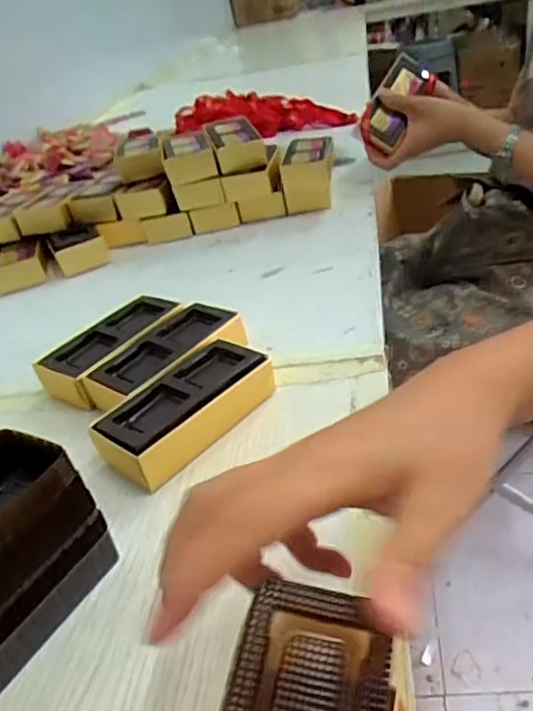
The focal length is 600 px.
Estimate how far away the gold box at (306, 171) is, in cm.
76.3
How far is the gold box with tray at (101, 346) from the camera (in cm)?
49.9
